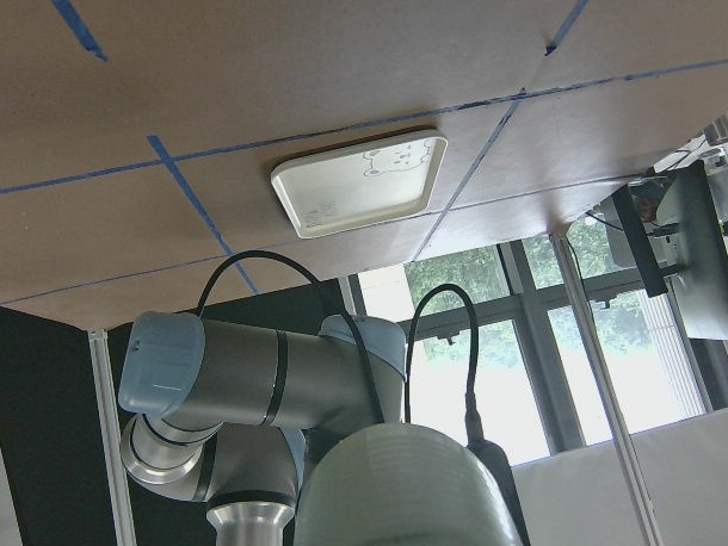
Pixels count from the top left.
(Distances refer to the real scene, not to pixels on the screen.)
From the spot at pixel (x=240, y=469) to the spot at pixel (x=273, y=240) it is 0.42 meters.
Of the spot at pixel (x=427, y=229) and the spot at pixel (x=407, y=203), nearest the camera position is the spot at pixel (x=407, y=203).
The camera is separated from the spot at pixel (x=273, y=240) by 0.95 meters.
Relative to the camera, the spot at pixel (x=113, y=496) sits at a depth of 1.21 meters.
